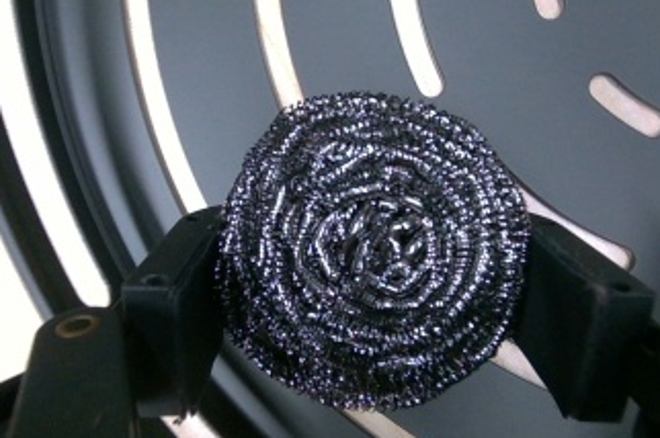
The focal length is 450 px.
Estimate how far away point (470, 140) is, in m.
0.07
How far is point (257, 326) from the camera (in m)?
0.07
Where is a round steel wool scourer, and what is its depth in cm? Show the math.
Location: (376, 232)
Endpoints: (356, 407), (389, 96)
Size in pixels = √((389 − 356)² + (407 − 96)²) = 313 px
True size ≈ 4.7 cm
Distance = focal length × true size ÷ size in pixels = 450 × 4.7 ÷ 313 = 6.8 cm
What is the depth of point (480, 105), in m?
0.13
